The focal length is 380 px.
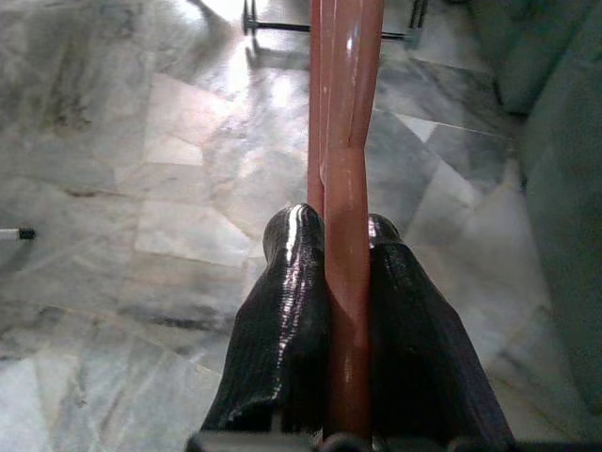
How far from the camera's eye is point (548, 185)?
819 mm

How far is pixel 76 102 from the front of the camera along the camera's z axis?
3.665 ft

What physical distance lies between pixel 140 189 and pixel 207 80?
1.452 feet

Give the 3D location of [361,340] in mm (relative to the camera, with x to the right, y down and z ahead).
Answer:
(10, 19, 63)

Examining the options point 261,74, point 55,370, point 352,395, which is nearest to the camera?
point 352,395

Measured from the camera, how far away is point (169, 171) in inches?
38.56

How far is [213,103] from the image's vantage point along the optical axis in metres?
1.126

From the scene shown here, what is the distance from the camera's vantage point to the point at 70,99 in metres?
1.122

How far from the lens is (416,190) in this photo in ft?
3.192

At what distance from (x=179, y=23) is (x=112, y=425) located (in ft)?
4.173

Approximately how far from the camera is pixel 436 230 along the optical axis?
35.98 inches

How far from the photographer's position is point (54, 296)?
820 millimetres

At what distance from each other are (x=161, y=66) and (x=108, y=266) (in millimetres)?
705

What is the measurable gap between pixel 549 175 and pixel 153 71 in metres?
1.134

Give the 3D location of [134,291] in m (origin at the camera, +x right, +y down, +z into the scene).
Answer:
(-0.359, 0.146, 0.818)

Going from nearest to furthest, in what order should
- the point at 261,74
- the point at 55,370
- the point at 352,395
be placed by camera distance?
the point at 352,395
the point at 55,370
the point at 261,74

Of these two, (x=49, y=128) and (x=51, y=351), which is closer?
(x=51, y=351)

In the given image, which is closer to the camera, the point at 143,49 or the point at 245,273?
the point at 245,273

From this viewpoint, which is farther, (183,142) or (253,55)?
(253,55)

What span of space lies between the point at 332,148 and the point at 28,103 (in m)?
1.354

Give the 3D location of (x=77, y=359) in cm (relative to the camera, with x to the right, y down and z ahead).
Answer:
(-44.0, 26.6, 74.9)

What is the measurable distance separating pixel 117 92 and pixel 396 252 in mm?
1277

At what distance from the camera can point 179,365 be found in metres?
0.742
